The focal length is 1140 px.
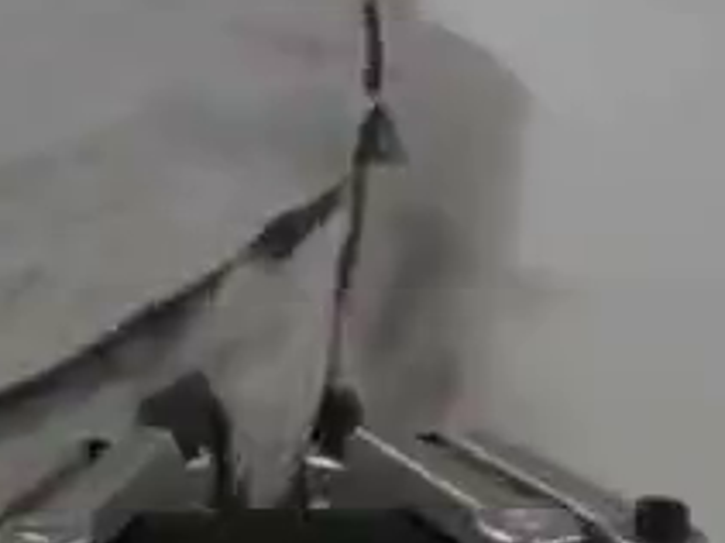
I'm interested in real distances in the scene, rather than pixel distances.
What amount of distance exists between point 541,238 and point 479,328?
0.037 m

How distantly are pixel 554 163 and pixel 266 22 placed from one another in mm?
107

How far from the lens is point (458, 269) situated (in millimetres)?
305

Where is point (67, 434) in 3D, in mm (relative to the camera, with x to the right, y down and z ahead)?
(-68, 37, 257)

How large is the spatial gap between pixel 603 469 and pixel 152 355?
10.6cm

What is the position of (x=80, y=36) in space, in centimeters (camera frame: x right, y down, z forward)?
(-9.4, -7.8, 36.5)

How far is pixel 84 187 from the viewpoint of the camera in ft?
1.019

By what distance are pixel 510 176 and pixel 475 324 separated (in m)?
0.057

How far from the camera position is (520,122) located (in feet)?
1.138

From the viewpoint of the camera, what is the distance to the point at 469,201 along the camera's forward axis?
1.059 feet

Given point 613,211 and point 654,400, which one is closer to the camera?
point 654,400

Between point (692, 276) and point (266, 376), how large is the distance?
0.116 m

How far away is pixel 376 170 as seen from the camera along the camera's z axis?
0.329 metres

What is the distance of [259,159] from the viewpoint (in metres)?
0.320

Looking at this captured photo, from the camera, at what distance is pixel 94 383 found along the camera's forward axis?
0.879ft

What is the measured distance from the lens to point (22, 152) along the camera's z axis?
1.053 feet

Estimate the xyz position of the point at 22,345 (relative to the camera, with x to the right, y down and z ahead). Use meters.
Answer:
(-0.082, 0.018, 0.270)

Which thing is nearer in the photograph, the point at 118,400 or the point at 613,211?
the point at 118,400

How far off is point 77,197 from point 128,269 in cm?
3.3

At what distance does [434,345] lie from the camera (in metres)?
0.287
